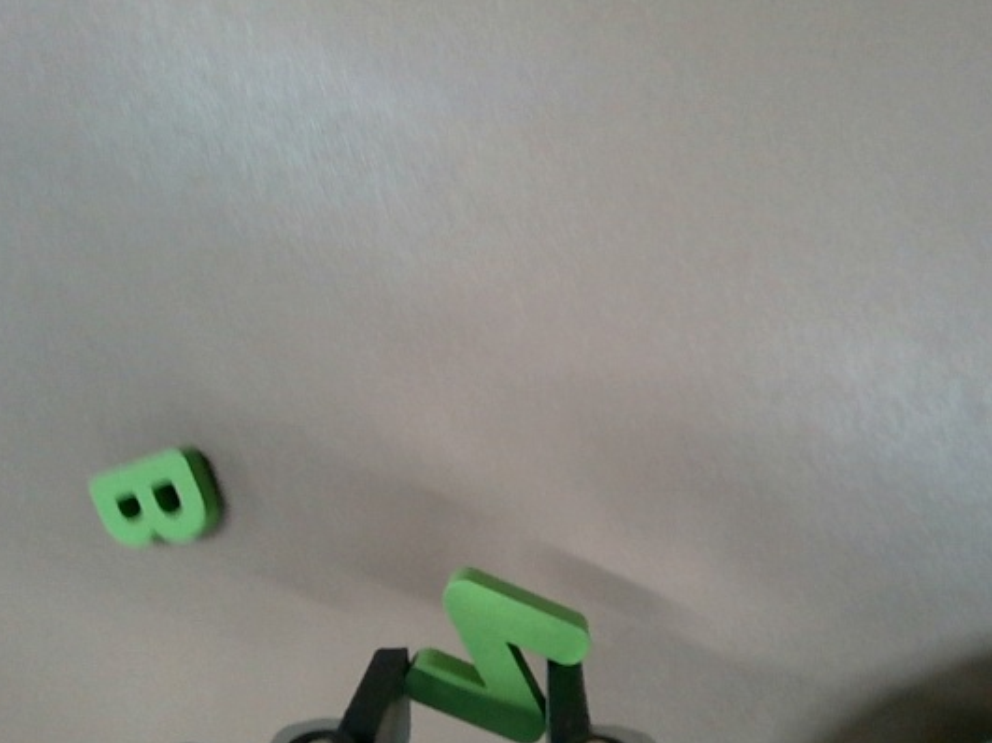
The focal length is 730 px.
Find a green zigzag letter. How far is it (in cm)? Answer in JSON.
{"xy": [492, 693], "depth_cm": 14.7}
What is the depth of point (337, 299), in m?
0.193
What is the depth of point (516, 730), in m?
0.149
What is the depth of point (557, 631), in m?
0.146
